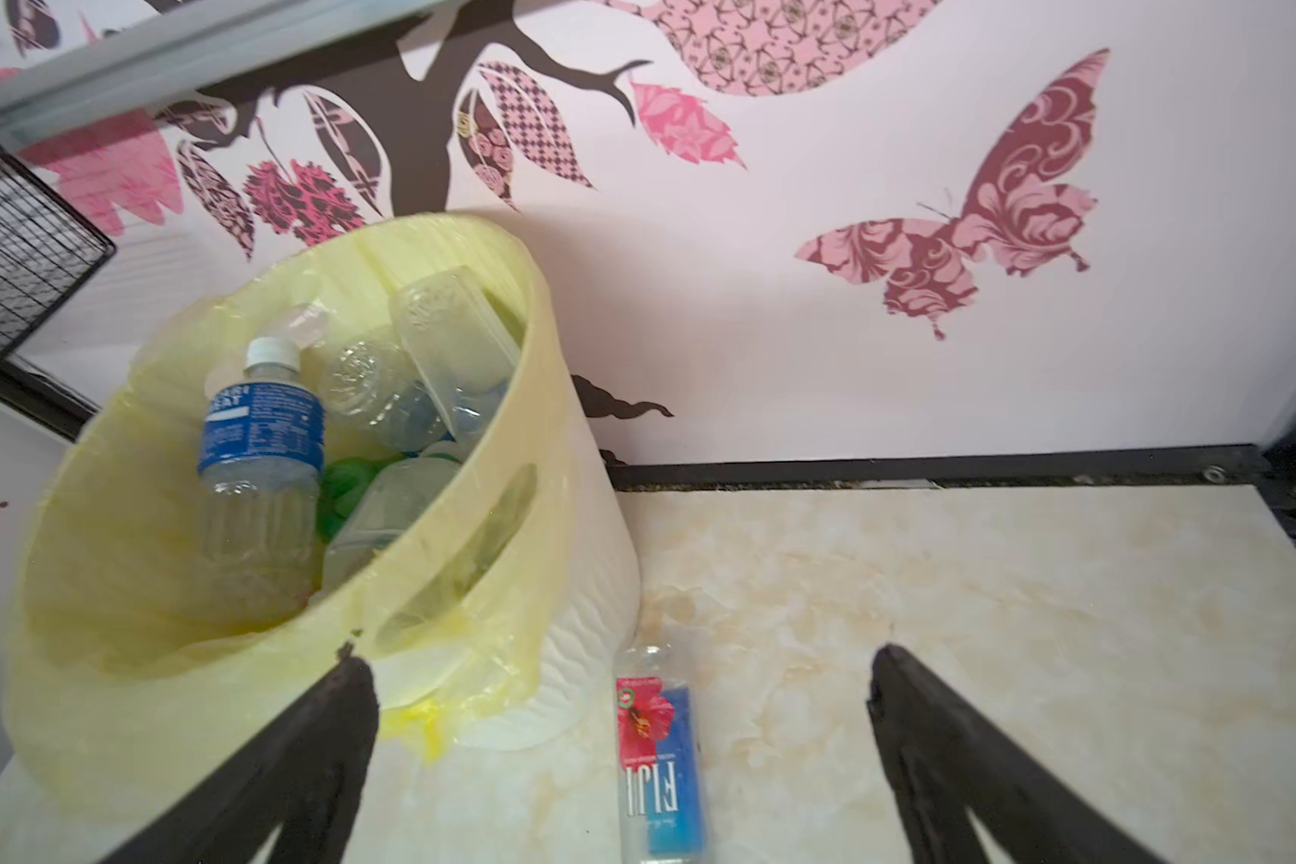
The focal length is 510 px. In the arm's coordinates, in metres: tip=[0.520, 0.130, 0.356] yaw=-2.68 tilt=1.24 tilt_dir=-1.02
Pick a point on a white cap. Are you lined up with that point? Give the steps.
White cap: pixel (275, 350)
Where the gripper would land if it went straight down: (749, 842)
Error right in the image ≈ -0.254 m
Error up in the image ≈ 0.229 m
Image right, in the arm's axes = (cos(yaw), sin(yaw)) = (cos(-2.68), sin(-2.68)) = (-0.895, -0.445)
Image up, in the arm's axes = (-sin(yaw), cos(yaw)) = (0.445, -0.895)
Move = error right × image right + error up × image up = -0.254 × (-0.895, -0.445) + 0.229 × (0.445, -0.895) = (0.329, -0.092) m
Goal = tip + move = (0.520, 0.130) + (0.329, -0.092) = (0.849, 0.038) m
Distance to move = √(0.329² + (-0.092)²) = 0.342 m
Lined up (within 0.02 m)? 0.342 ≥ 0.02, so no
